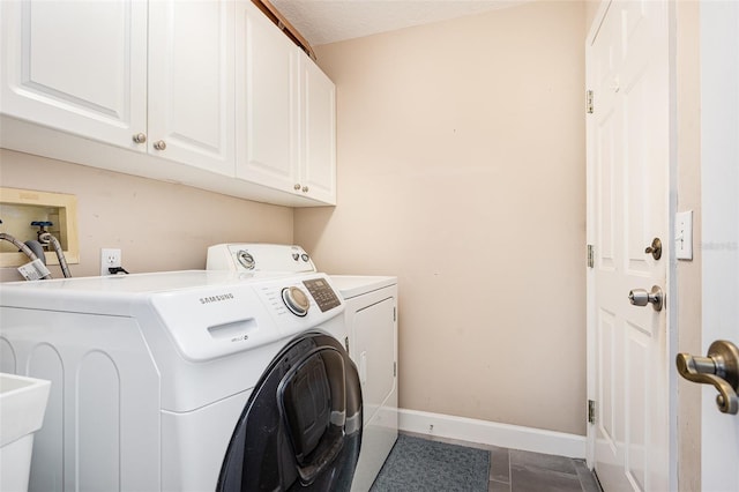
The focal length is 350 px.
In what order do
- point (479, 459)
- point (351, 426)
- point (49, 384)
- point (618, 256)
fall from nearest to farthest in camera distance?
point (49, 384) → point (351, 426) → point (618, 256) → point (479, 459)

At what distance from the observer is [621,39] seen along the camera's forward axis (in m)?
1.30

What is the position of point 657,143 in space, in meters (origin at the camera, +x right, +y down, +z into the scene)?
(0.81, -0.29, 0.98)

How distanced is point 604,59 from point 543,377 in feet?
5.16

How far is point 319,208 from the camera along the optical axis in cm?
239

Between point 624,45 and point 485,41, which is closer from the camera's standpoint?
point 624,45

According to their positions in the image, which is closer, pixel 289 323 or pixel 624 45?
pixel 289 323

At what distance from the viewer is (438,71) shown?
6.91 ft

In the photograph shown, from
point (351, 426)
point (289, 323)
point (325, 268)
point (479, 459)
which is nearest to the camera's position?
point (289, 323)

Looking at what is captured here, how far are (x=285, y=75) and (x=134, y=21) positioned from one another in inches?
31.7

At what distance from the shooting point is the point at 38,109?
0.85 metres

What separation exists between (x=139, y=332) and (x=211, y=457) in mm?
278

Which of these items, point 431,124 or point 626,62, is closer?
point 626,62

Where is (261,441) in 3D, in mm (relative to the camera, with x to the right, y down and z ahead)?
(-233, 422, 755)

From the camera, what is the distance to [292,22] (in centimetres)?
212

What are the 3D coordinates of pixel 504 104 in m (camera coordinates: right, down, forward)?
(0.76, -0.80, 1.98)

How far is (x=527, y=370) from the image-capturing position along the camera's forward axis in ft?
6.33

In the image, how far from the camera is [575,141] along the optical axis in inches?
72.7

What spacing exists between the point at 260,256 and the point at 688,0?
1.75 m

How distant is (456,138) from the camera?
2.07 m

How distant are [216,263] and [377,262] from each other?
976 millimetres

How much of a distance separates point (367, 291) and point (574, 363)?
1.19 m

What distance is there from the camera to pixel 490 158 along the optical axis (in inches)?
79.0
